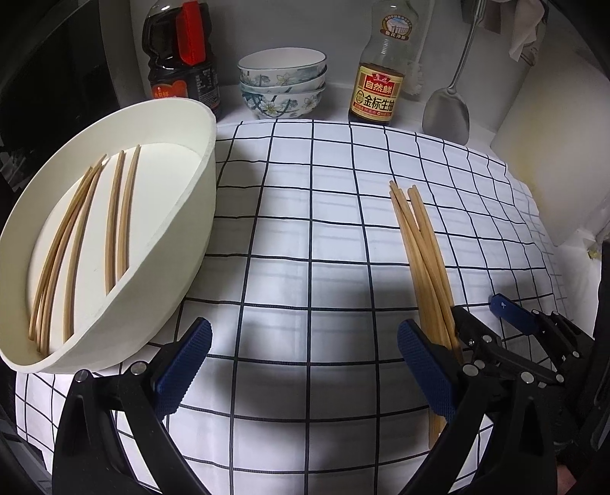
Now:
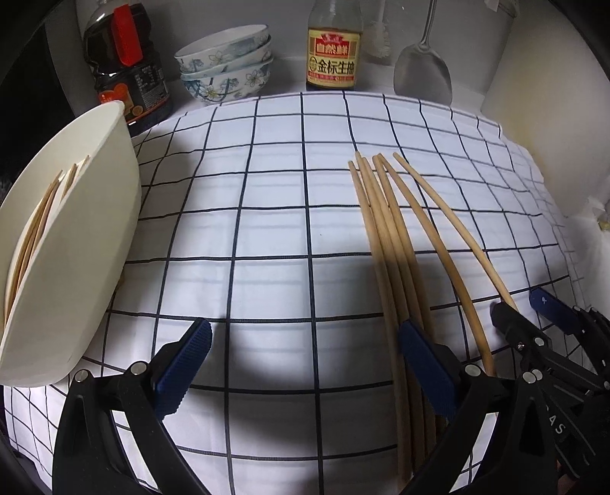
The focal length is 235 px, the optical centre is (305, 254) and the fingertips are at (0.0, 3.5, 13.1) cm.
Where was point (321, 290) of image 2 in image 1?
[377, 288]
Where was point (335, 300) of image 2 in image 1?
[387, 296]
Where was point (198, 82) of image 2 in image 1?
[261, 96]
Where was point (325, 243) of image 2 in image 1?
[378, 254]
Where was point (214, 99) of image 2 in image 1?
[272, 115]
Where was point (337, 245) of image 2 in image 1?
[386, 256]
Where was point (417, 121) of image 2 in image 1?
[441, 159]
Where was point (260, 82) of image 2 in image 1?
[313, 106]
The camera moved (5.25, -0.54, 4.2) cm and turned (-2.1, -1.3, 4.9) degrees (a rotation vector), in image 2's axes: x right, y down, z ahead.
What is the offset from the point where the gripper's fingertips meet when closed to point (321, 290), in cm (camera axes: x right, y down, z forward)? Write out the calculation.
Match in image 1: (377, 288)
Lens distortion: small
With the camera's turn undone = (377, 288) rotated by (2.1, 1.3, -4.9) degrees = (385, 273)
Shift in x = 385 − 321 = 64 px
Pixels from centre = 385 − 305 = 80 px
Depth = (focal length × move right − pixels from centre × move ahead) ÷ shift = (235 × 5.25 − 80 × 4.2) ÷ 64 = (1233.75 − 336) ÷ 64 = 897.75 ÷ 64 = 14.0 cm
Right of the camera = (x − centre x) × depth ÷ focal length = (321 − 305) × 14.0 ÷ 235 = 1.0 cm
Down from the camera = (y − centre y) × depth ÷ focal length = (290 − 254) × 14.0 ÷ 235 = 2.1 cm
Offset = (right, down, depth) − fingertips = (1.0, 2.1, 14.0) − (0.0, 3.5, 13.1) = (1.0, -1.4, 0.9) cm
Between the fingers? maybe
